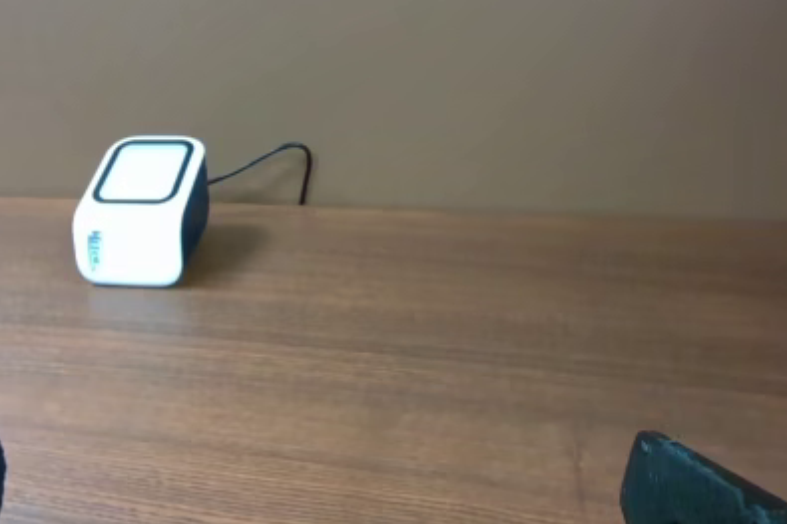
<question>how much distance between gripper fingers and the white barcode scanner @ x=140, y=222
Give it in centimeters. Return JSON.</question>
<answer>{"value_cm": 42.1}</answer>
